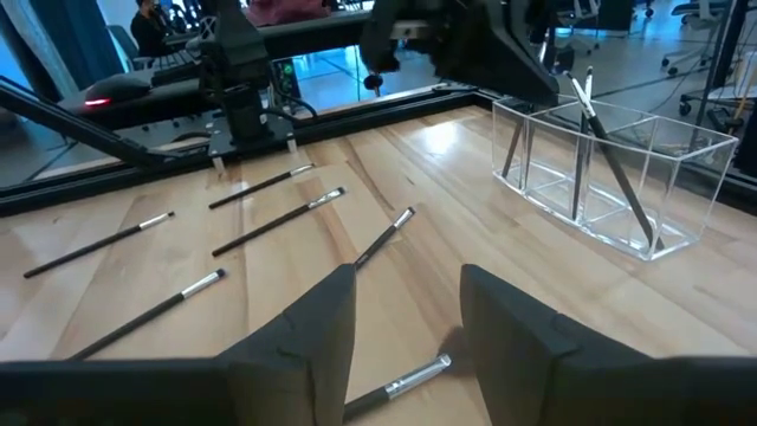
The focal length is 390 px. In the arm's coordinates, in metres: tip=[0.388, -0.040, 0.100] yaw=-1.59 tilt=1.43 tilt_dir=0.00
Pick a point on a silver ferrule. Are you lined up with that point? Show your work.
Silver ferrule: at (396, 385)
Spot straight below the gripper: below the picture
Offset right in the picture ≈ -0.014 m
Offset up in the picture ≈ 0.053 m
Picture right, in the arm's axes = (cos(yaw), sin(yaw)) = (cos(-1.59), sin(-1.59)) = (-0.019, -1.000)
Picture up, in the arm's axes = (-sin(yaw), cos(yaw)) = (1.000, -0.019)
Move = offset right × picture right + offset up × picture up = -0.014 × (-0.019, -1.000) + 0.053 × (1.000, -0.019) = (0.053, 0.013) m
New position = tip + move = (0.388, -0.040) + (0.053, 0.013) = (0.441, -0.027) m
Distance to move = √(0.053² + 0.013²) = 0.055 m
Lined up (within 0.02 m)? 0.055 ≥ 0.02, so no
